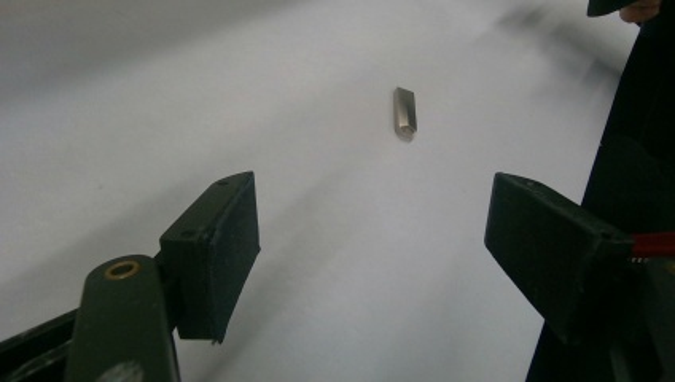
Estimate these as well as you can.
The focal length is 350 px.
Q: Would you say the surface at (x=454, y=287) lies more than 340 millimetres from where the camera is?
[a] No
[b] Yes
A: [a]
Q: the depth at the surface at (x=195, y=317)?
[a] 201 millimetres
[b] 42 millimetres
[c] 119 millimetres
[d] 70 millimetres
A: [d]
Q: What's the range from the camera to the surface at (x=438, y=171)?
[a] 118 millimetres
[b] 203 millimetres
[c] 69 millimetres
A: [b]
